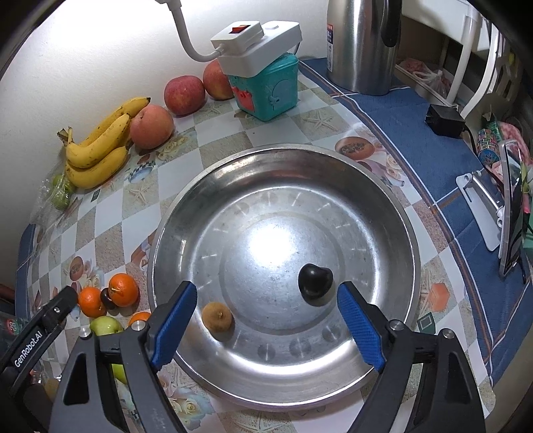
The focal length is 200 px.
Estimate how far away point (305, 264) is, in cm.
16.5
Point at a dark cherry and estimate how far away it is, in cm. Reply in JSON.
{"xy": [315, 280], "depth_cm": 15.3}
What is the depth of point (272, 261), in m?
0.187
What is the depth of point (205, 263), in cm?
19.5
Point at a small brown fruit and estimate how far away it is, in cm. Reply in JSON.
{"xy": [217, 316], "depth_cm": 15.4}
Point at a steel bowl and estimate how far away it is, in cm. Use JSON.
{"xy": [383, 207], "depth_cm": 16.3}
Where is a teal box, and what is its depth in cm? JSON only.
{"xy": [266, 88], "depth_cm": 20.8}
